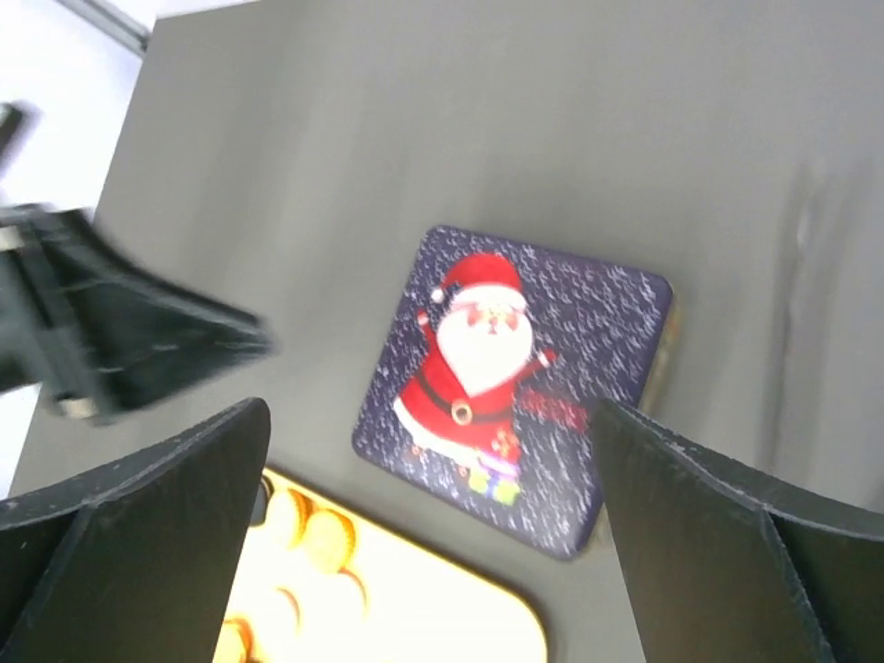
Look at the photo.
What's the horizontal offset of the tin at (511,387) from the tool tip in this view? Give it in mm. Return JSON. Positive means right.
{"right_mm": 46}
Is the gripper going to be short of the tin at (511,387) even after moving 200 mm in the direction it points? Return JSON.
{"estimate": false}
